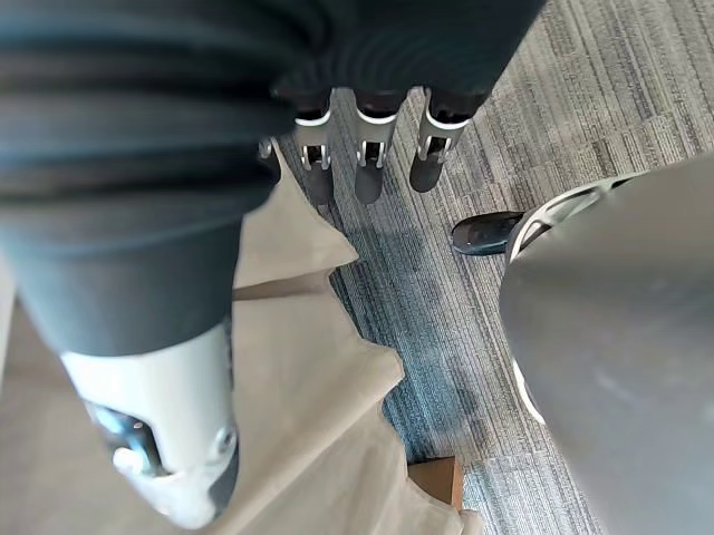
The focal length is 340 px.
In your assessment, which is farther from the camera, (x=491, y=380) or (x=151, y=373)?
(x=491, y=380)

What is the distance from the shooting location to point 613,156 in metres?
0.548

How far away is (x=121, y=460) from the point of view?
2.57 inches

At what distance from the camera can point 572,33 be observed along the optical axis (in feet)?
1.769

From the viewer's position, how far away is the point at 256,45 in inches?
1.82

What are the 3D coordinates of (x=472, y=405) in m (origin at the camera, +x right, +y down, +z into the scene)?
(0.245, 0.245, 0.663)

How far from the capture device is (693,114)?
0.518 meters

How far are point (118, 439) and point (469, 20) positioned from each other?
0.101m

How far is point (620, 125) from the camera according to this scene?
541 mm

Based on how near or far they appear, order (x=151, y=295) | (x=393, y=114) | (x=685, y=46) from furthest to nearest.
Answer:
(x=685, y=46), (x=393, y=114), (x=151, y=295)

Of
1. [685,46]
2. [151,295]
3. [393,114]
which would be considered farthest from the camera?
[685,46]

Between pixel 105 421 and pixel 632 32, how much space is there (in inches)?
31.30

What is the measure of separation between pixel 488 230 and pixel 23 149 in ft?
1.887

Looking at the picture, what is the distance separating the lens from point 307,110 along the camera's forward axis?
0.389ft

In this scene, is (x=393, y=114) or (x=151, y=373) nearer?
(x=151, y=373)

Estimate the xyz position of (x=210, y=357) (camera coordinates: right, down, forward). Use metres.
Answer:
(-0.027, 0.015, 0.065)

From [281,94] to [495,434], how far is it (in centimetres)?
75.2

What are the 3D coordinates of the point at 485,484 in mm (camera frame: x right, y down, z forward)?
(278, 411, 679)

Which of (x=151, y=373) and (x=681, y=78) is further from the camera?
(x=681, y=78)

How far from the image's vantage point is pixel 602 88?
0.541 metres

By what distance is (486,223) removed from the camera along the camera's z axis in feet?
1.807

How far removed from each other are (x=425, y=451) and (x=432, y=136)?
2.329 feet

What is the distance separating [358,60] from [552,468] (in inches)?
31.94
